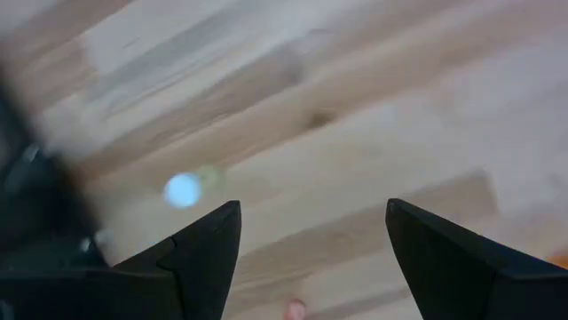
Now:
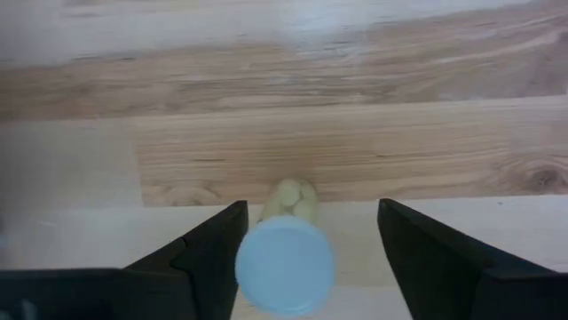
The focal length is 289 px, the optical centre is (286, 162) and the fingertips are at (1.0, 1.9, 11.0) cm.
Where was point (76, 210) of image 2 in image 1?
[133, 206]
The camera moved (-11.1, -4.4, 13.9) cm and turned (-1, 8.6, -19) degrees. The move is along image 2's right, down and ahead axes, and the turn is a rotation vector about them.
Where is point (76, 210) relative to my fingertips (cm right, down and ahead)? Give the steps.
Match in image 1: (133, 206)
Lens distortion: small
With the camera's turn undone = (133, 206) rotated by (1, -8.6, 19) degrees = (67, 140)
Parallax in y = 140 − 210 = -70 px
Pixels from centre = 140 − 162 = -22 px
Depth = (focal length × move down − pixels from centre × move ahead) / parallax = (289 × (-4.4) − (-22) × 13.9) / (-70) = (-1271.6 − (-305.8)) / (-70) = -965.8 / (-70) = 13.8 cm
Right of the camera ≈ -10.2 cm
Down from the camera ≈ 2.3 cm
From the fingertips = (right, down, depth) − fingertips = (-10.2, 2.3, 13.8) − (1.0, 1.9, 11.0) = (-11.2, 0.4, 2.8) cm
Is that point where the fingertips would close? no
